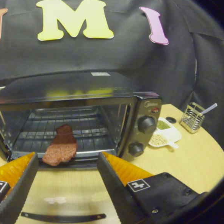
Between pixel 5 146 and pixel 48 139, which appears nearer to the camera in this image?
pixel 5 146

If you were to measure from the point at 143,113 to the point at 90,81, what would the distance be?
0.445 feet

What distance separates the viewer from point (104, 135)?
12.33 inches

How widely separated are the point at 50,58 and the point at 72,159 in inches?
17.77

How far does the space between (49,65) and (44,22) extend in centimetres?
25.3

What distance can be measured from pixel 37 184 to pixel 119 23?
30.60 inches

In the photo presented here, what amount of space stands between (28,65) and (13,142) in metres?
0.383

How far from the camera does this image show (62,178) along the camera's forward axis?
21.9 centimetres

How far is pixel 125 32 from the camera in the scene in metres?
0.493

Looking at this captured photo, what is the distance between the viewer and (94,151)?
262mm

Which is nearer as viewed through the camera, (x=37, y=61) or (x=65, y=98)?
(x=65, y=98)

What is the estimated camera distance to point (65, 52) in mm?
439

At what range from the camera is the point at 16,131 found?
227 millimetres

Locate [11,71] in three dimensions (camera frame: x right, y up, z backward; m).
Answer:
(-0.410, 0.203, -0.362)

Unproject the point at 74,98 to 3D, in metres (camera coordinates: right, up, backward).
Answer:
(-0.050, 0.020, -0.159)

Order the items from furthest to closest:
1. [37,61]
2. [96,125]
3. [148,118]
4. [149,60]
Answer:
[149,60]
[37,61]
[96,125]
[148,118]

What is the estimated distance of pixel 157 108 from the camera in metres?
0.209

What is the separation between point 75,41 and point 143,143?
50.7 centimetres

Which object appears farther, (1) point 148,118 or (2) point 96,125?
(2) point 96,125

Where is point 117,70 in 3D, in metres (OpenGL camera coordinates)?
(0.037, 0.225, -0.559)

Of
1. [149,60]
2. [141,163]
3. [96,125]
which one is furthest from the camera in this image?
[149,60]

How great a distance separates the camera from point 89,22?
41.5cm

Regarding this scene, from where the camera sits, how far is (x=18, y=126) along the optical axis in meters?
0.241
